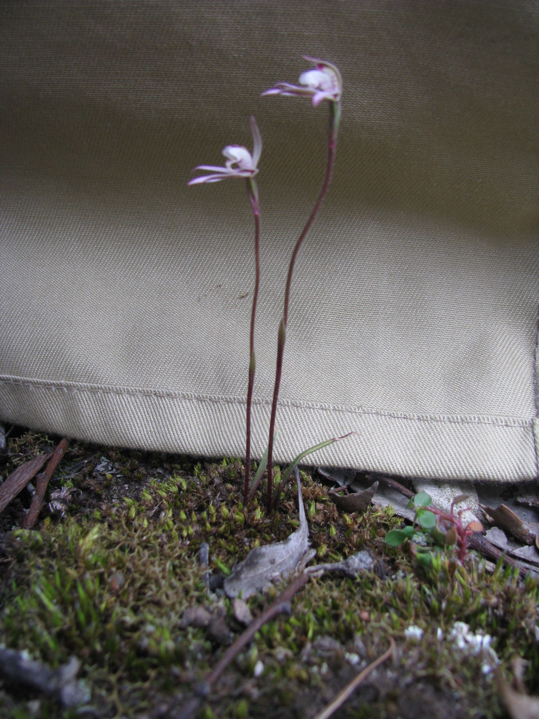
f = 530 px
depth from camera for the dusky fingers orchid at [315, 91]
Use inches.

Around 5.9 inches

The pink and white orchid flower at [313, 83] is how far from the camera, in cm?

Around 14.8 centimetres

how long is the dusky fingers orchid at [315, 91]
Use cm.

Around 12.8 centimetres

